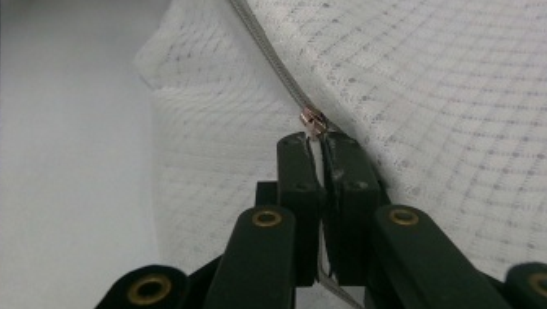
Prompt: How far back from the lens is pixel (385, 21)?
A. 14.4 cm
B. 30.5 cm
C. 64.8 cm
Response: A. 14.4 cm

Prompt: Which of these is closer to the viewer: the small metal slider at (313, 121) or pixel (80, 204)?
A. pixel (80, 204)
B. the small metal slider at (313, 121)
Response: B. the small metal slider at (313, 121)

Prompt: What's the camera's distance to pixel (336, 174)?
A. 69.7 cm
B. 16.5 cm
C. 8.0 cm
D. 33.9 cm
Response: C. 8.0 cm

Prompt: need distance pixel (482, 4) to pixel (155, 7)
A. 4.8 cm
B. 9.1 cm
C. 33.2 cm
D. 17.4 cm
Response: D. 17.4 cm

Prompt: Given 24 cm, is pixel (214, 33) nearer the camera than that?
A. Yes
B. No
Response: A. Yes

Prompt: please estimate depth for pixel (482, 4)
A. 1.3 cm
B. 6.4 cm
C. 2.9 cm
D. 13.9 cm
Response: D. 13.9 cm

